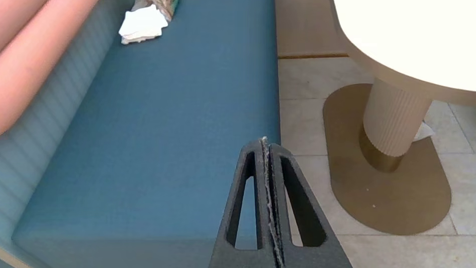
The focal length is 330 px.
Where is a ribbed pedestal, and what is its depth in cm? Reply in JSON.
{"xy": [396, 119], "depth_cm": 94.9}
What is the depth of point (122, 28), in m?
0.971
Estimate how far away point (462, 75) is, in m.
0.324
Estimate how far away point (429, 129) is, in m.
1.158
